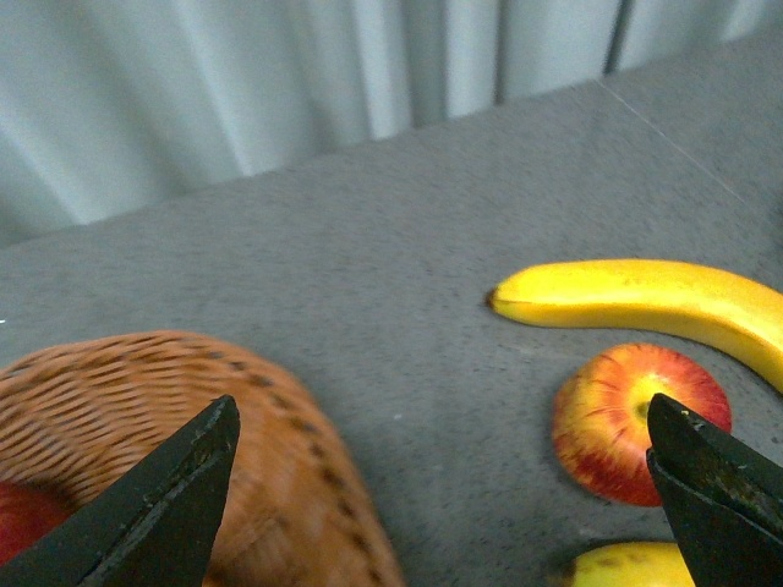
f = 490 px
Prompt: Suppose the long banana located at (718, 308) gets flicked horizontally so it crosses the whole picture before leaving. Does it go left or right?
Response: left

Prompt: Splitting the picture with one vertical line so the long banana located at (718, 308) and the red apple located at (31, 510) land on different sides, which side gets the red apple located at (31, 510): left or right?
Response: left

